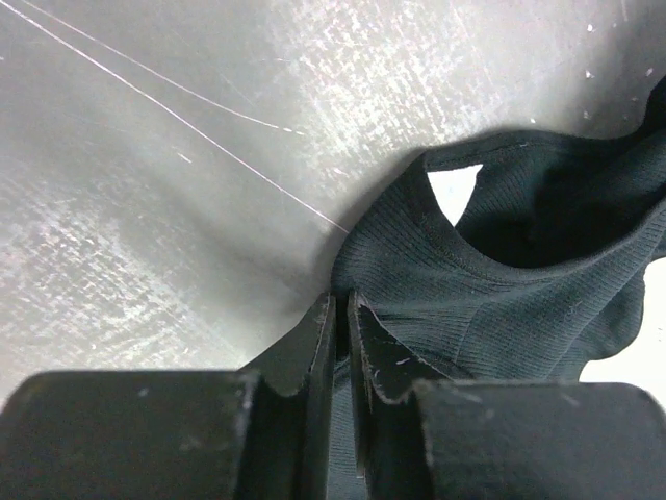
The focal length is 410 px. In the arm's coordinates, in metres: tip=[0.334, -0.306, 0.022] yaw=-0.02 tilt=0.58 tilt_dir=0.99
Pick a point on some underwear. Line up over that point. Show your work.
Underwear: at (500, 292)
Going straight down, the gripper lands at: (336, 296)
Error right in the picture ≈ 0.058 m
Error up in the picture ≈ 0.002 m
Picture right, in the arm's axes = (cos(yaw), sin(yaw)) = (cos(-0.02), sin(-0.02)) = (1.000, -0.020)
Picture up, in the arm's axes = (-sin(yaw), cos(yaw)) = (0.020, 1.000)
Move = error right · picture right + error up · picture up = 0.058 · (1.000, -0.020) + 0.002 · (0.020, 1.000) = (0.058, 0.001) m
Target = tip + move = (0.334, -0.306) + (0.058, 0.001) = (0.392, -0.305) m
Length of the move = √(0.058² + 0.001²) = 0.058 m
Lined up before the move (within 0.02 m)? 0.058 ≥ 0.02, so no
